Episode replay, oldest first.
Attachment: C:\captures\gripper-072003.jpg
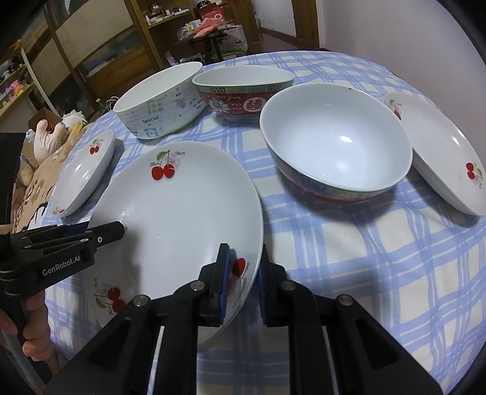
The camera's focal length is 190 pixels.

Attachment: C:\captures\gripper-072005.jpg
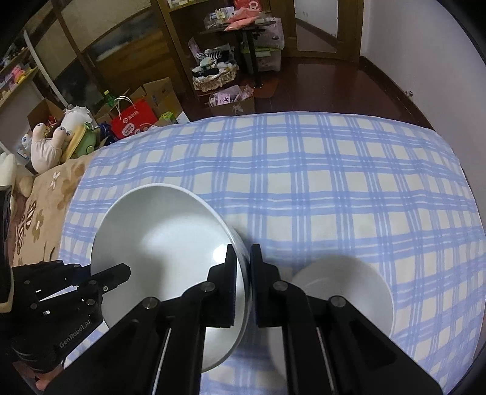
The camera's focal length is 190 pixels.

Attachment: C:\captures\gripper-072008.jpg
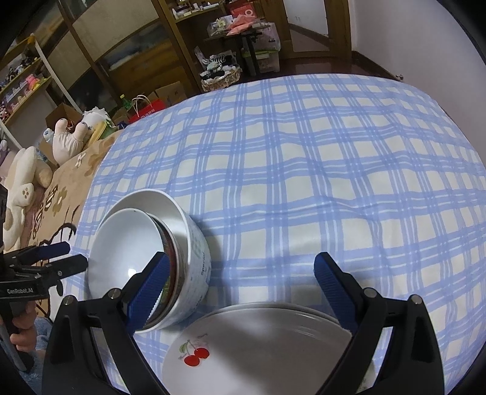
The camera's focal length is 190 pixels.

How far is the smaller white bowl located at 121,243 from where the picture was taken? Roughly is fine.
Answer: 17 cm
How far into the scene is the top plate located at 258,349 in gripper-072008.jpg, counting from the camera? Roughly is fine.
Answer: 12 cm
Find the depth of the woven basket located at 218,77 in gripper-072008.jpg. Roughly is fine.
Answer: 101 cm
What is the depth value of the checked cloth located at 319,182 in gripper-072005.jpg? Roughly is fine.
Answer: 21 cm
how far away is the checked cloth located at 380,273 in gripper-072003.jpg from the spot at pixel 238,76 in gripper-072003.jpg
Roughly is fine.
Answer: 27 cm
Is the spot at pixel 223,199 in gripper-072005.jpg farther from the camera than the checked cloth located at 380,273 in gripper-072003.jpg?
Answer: yep
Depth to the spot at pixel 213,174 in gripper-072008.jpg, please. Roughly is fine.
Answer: 24 cm
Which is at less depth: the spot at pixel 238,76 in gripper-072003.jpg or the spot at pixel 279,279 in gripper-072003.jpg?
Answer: the spot at pixel 279,279 in gripper-072003.jpg
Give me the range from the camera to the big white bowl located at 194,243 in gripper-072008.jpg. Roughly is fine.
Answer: 15 cm
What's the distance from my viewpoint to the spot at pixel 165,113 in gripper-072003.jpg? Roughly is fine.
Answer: 20 cm
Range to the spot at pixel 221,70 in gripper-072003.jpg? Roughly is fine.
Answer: 20 cm
